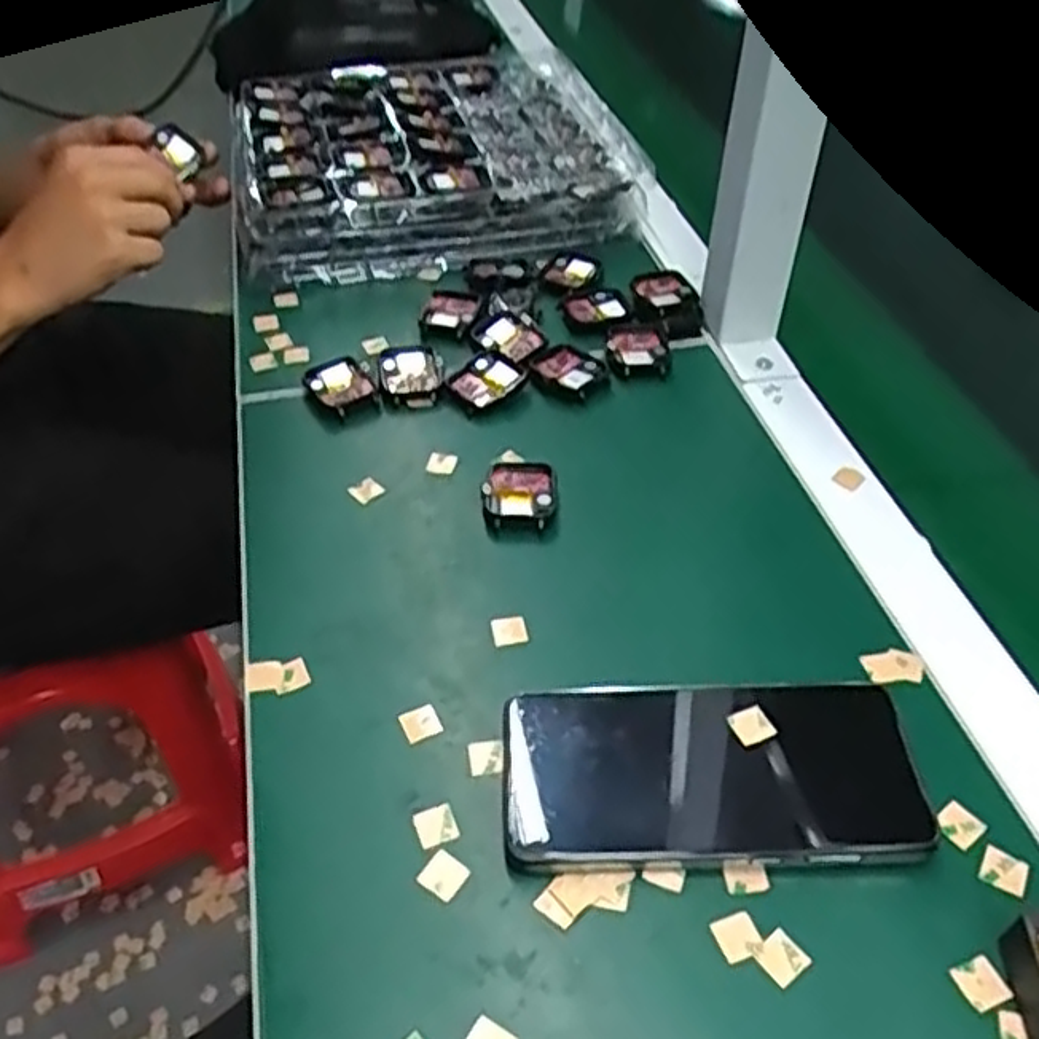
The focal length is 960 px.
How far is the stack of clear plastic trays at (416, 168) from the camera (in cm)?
75.6
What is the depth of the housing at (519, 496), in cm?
50.6
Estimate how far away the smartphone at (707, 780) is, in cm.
38.7
